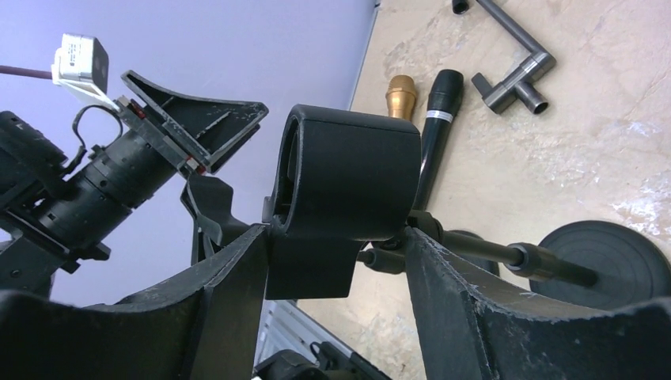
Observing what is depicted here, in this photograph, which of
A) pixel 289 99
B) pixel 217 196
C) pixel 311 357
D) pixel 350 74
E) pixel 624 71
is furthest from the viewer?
pixel 350 74

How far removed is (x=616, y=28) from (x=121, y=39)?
2.174 ft

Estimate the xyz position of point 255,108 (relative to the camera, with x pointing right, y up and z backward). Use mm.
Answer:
(-84, 85, -335)

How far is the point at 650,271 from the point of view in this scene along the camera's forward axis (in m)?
0.276

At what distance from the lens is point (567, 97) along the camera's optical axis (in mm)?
375

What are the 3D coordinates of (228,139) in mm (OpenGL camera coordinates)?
(-106, 51, -319)

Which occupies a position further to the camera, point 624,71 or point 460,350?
point 624,71

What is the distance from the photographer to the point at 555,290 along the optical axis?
32.3 centimetres

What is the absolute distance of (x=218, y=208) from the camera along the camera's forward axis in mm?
251

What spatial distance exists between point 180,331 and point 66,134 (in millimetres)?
593

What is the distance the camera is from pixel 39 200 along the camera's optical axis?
28.3 centimetres

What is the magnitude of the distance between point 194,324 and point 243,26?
2.224ft

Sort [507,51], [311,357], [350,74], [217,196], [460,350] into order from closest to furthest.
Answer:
[460,350] → [217,196] → [507,51] → [311,357] → [350,74]

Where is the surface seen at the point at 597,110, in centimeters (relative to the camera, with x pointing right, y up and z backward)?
(26.2, 8.7, -34.9)

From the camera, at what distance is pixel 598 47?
36.3 centimetres

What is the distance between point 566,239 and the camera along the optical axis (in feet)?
1.081

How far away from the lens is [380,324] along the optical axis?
0.503 m

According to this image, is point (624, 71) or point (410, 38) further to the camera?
point (410, 38)

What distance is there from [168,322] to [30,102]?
60.5 centimetres

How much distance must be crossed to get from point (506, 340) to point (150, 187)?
0.328 metres

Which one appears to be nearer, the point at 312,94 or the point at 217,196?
the point at 217,196

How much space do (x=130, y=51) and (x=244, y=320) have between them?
59.8 cm

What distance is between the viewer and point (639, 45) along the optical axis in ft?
1.096
